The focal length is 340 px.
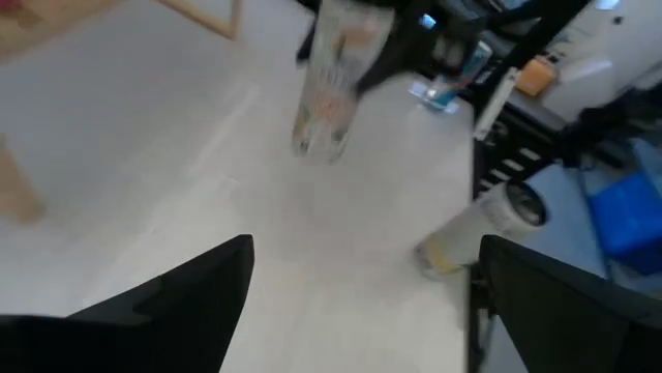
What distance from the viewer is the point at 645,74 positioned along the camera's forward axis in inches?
111.07

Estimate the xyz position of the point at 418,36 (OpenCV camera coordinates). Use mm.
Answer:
(69, -125, 273)

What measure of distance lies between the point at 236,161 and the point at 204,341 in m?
0.35

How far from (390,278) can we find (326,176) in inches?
6.12

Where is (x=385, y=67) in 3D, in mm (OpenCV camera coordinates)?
(41, -97, 266)

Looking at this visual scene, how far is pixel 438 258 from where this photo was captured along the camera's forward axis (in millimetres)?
401

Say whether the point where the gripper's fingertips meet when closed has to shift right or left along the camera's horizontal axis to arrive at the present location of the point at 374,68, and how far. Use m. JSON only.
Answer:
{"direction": "right", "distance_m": 0.022}

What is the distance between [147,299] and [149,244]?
0.29 meters

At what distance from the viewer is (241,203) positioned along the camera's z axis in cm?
38.3

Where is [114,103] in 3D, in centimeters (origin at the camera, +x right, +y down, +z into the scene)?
(-25.7, -10.1, 38.8)

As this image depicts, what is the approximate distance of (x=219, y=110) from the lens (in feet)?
1.46

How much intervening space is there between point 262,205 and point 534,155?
66.6cm

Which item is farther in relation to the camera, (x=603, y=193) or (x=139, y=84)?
(x=603, y=193)

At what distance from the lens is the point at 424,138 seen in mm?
593

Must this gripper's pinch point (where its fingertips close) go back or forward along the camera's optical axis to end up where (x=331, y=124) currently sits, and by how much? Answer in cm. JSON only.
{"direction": "forward", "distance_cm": 19.7}

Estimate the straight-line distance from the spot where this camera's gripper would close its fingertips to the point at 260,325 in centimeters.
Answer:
25.2

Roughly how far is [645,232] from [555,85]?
153.2cm

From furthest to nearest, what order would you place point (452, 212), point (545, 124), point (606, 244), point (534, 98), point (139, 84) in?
point (534, 98) > point (606, 244) > point (545, 124) > point (452, 212) > point (139, 84)

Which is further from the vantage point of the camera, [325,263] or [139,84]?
[139,84]

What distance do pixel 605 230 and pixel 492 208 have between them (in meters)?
2.48

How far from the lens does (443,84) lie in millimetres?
613

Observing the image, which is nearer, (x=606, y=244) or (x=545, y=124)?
(x=545, y=124)

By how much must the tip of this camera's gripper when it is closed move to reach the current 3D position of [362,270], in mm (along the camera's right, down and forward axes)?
(24, 77, 288)

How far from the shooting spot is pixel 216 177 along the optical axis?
15.32 inches

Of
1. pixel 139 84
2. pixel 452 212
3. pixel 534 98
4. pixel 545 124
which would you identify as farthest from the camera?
pixel 534 98

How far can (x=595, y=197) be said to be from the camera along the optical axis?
242.2cm

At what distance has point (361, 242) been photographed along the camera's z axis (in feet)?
1.37
